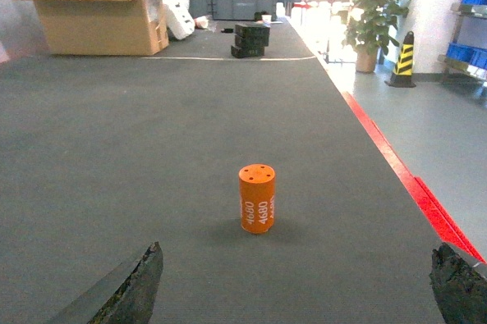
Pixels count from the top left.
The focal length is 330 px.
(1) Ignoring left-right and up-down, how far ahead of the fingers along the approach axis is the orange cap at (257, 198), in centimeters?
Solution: Around 25.6 centimeters forward.
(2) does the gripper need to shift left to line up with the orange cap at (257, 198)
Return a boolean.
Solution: True
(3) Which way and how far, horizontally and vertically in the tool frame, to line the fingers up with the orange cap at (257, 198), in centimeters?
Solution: Go 2.1 centimeters left and 14.9 centimeters down.
